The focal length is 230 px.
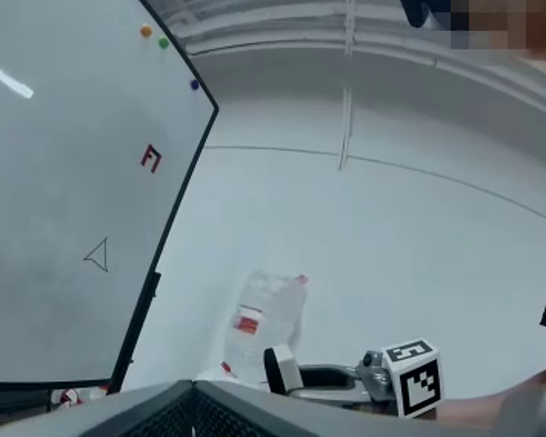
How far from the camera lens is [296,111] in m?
1.724

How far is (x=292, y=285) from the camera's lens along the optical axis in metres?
0.935

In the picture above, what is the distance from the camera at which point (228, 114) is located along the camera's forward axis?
1832 mm

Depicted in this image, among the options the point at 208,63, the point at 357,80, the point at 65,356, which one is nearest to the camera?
the point at 65,356

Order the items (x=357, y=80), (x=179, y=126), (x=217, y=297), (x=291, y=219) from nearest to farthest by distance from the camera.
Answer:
(x=179, y=126) → (x=217, y=297) → (x=291, y=219) → (x=357, y=80)

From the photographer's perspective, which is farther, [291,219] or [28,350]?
[291,219]

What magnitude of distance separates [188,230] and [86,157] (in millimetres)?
1078

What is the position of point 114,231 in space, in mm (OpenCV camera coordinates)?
(-329, 16, 414)

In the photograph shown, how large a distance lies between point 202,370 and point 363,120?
1.824 m

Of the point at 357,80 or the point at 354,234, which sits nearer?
the point at 354,234

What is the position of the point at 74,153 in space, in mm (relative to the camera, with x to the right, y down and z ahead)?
(-340, -140, 321)

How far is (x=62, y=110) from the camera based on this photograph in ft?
0.952

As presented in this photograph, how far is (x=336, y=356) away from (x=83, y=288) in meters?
1.073

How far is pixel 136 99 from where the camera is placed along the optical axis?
0.448m

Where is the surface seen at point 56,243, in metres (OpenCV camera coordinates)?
(-0.371, 0.027, 0.288)

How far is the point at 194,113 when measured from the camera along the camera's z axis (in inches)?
25.57

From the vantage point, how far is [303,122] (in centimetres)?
166.4

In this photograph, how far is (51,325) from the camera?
26.4 centimetres

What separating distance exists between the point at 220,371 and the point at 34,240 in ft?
2.775

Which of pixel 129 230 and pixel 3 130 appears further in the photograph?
pixel 129 230

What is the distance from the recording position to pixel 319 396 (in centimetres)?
22.0

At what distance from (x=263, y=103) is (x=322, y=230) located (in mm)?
1126

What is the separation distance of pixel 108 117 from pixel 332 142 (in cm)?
138.6
